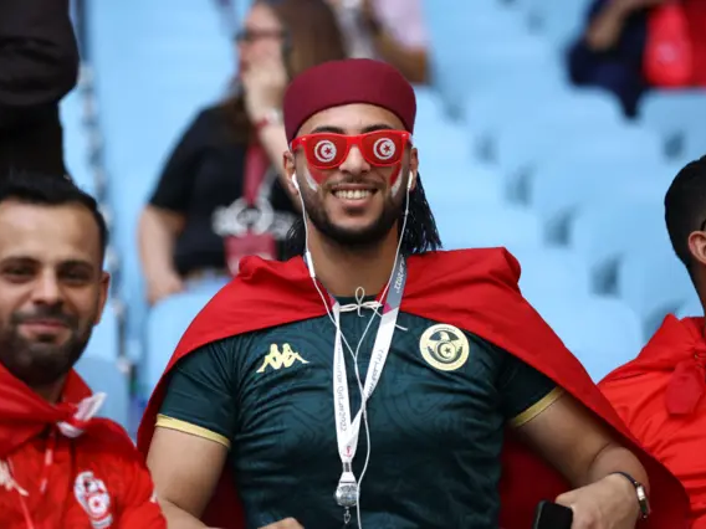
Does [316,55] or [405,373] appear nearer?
[405,373]

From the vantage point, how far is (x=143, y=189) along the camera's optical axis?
13.8 metres

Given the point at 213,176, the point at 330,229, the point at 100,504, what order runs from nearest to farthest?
the point at 100,504 < the point at 330,229 < the point at 213,176

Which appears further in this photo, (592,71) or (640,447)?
(592,71)

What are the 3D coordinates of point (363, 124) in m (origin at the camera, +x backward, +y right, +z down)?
(-7.42, 0.02, -0.32)

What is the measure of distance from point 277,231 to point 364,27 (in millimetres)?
3734

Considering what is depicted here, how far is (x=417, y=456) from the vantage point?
280 inches

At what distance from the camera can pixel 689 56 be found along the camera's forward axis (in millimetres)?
15014

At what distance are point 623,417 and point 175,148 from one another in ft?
13.6

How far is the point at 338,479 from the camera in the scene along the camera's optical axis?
706 centimetres

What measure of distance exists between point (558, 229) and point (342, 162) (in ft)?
21.3

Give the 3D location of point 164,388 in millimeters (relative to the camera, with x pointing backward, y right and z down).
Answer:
(-7329, -421, 277)

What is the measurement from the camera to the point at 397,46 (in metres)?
15.5

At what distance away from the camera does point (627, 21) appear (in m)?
14.8

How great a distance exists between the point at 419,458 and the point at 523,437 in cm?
46

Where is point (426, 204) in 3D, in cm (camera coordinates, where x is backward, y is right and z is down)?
(-805, 18, -15)

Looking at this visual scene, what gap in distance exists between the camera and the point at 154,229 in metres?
11.8

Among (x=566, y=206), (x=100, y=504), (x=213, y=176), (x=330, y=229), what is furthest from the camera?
(x=566, y=206)

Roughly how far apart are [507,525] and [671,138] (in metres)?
7.56

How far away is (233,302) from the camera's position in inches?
294

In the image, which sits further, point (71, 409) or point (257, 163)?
point (257, 163)

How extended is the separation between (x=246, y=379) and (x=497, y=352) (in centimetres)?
58

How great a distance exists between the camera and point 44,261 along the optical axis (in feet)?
20.6
